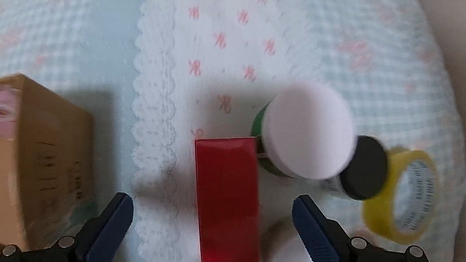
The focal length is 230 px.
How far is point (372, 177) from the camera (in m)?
0.131
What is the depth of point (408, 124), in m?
0.182
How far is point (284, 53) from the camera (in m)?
0.181
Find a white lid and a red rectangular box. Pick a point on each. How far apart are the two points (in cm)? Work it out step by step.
White lid: at (309, 132), depth ~ 12.2 cm
Red rectangular box: at (227, 205), depth ~ 10.6 cm
Offset across the image ~ 6.0 cm
Depth offset = 12.2 - 10.6 = 1.6 cm
Straight-line distance = sqrt(offset across the image**2 + depth offset**2) = sqrt(6.0**2 + 1.6**2) = 6.2 cm
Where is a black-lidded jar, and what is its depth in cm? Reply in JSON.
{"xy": [362, 168], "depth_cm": 13.1}
